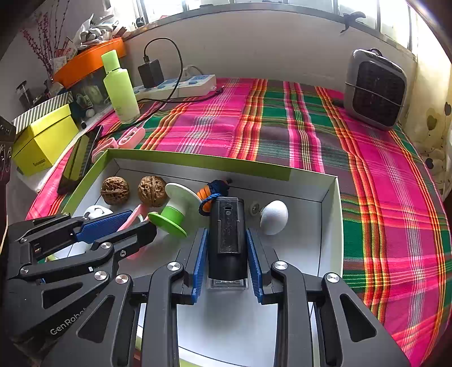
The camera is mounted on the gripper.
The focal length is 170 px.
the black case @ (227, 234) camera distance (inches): 4.2
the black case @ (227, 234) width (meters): 0.025
